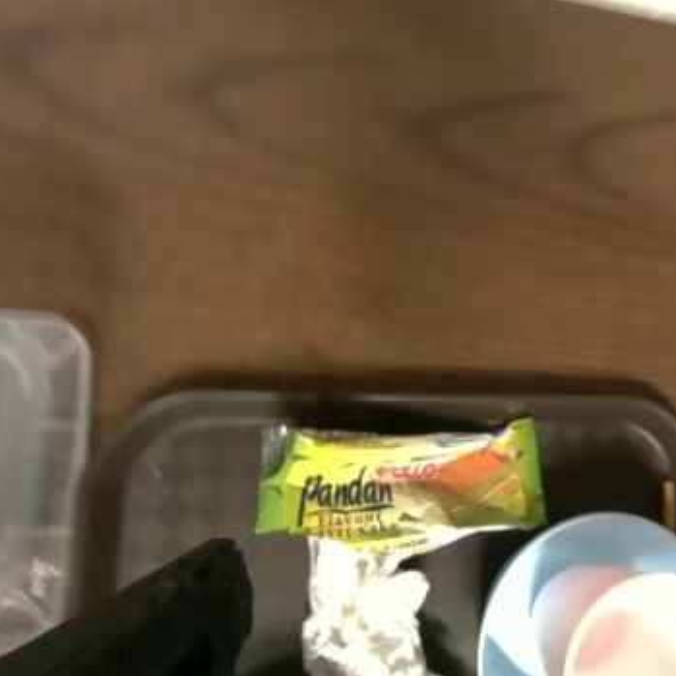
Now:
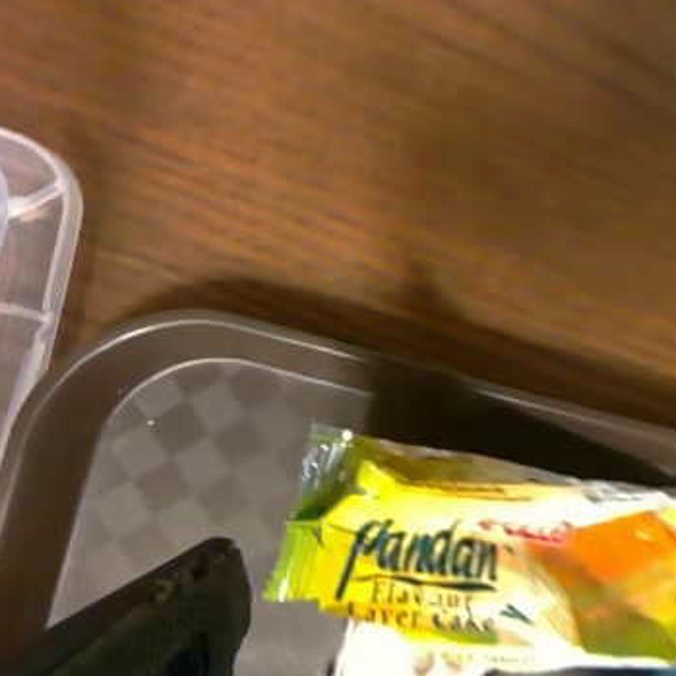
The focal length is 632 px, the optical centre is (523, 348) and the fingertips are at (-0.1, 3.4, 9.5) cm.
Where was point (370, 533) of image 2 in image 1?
[310, 487]
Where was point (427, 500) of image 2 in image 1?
[341, 458]
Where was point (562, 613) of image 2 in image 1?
[437, 510]
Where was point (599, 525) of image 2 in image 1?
[452, 462]
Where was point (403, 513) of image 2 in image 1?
[328, 470]
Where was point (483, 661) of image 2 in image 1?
[396, 548]
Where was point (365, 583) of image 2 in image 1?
[313, 516]
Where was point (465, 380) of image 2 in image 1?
[351, 395]
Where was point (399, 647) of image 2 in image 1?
[346, 555]
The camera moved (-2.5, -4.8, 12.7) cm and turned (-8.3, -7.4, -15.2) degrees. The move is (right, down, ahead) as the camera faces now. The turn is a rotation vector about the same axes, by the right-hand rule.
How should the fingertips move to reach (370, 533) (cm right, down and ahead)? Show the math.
In image 1: (310, 487)
Lens distortion: small
With the camera's turn undone = (310, 487) rotated by (8.3, 7.4, 15.2) degrees = (384, 344)
Disparity in y = 344 − 533 = -189 px
Pixels from centre = 344 − 348 = -4 px
Depth = (focal length × move down − pixels from centre × move ahead) / disparity = (632 × (-4.8) − (-4) × 12.7) / (-189) = (-3033.6 − (-50.8)) / (-189) = -2982.8 / (-189) = 15.8 cm
Right of the camera = (x − centre x) × depth / focal length = (370 − 523) × 15.8 / 632 = -3.8 cm
Down from the camera = (y − centre y) × depth / focal length = (533 − 348) × 15.8 / 632 = 4.6 cm
From the fingertips = (right, down, depth) − fingertips = (-3.8, 4.6, 15.8) − (-0.1, 3.4, 9.5) = (-3.7, 1.2, 6.3) cm
Between the fingers? no
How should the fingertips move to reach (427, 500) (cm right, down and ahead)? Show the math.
In image 1: (341, 458)
Lens distortion: small
With the camera's turn undone = (341, 458) rotated by (8.3, 7.4, 15.2) degrees = (418, 326)
Disparity in y = 326 − 500 = -174 px
Pixels from centre = 326 − 348 = -22 px
Depth = (focal length × move down − pixels from centre × move ahead) / disparity = (632 × (-4.8) − (-22) × 12.7) / (-174) = (-3033.6 − (-279.4)) / (-174) = -2754.2 / (-174) = 15.8 cm
Right of the camera = (x − centre x) × depth / focal length = (427 − 523) × 15.8 / 632 = -2.4 cm
Down from the camera = (y − centre y) × depth / focal length = (500 − 348) × 15.8 / 632 = 3.8 cm
From the fingertips = (right, down, depth) − fingertips = (-2.4, 3.8, 15.8) − (-0.1, 3.4, 9.5) = (-2.3, 0.4, 6.3) cm
Between the fingers? no
